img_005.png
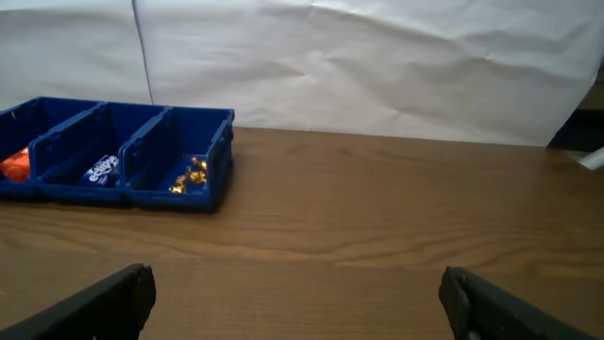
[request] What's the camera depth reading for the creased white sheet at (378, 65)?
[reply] 21.6 in
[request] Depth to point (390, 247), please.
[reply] 13.6 in
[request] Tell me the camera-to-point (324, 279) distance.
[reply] 11.8 in
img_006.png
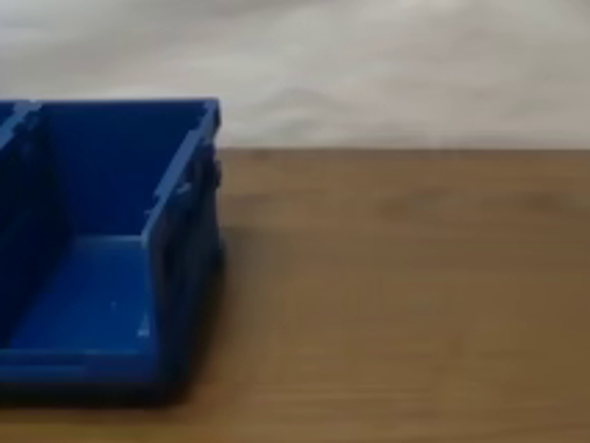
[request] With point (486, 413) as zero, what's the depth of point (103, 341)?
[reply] 2.7 in
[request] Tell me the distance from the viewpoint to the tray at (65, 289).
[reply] 18.6 in
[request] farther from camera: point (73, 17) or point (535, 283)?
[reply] point (73, 17)
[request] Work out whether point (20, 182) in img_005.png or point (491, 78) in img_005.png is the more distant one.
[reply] point (491, 78) in img_005.png
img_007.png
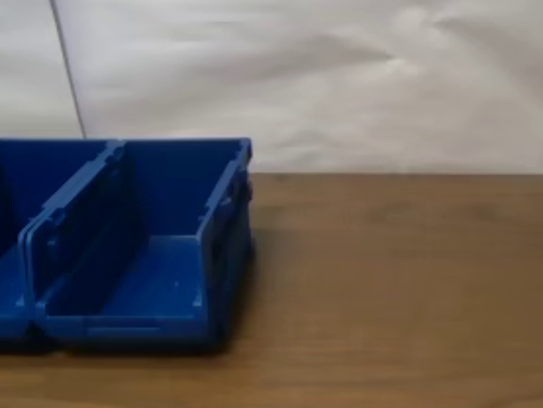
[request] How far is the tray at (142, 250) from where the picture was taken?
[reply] 19.9 in
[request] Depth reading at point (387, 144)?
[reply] 23.7 in
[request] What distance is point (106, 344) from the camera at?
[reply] 15.3 in
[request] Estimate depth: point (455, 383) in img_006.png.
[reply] 14.9 in
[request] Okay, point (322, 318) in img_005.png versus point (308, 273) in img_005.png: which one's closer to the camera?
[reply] point (322, 318) in img_005.png
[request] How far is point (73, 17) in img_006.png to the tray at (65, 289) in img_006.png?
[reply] 8.5 in
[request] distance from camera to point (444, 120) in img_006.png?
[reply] 23.8 in
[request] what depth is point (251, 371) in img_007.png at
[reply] 14.2 in
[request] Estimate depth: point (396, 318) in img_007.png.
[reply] 15.6 in
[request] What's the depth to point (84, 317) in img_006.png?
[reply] 17.6 in
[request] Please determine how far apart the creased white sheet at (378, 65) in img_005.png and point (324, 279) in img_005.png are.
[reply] 15.8 in
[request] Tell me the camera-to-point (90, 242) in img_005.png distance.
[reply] 12.5 in
